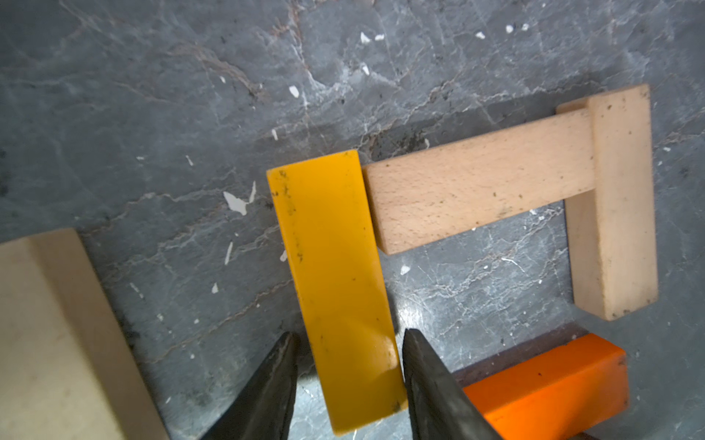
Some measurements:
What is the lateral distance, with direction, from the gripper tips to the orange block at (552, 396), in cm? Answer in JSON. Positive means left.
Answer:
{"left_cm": -8.3}
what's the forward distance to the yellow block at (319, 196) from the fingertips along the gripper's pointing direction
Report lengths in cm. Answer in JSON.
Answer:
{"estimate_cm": 0.8}
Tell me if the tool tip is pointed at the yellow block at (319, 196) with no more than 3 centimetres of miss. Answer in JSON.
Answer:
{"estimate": false}
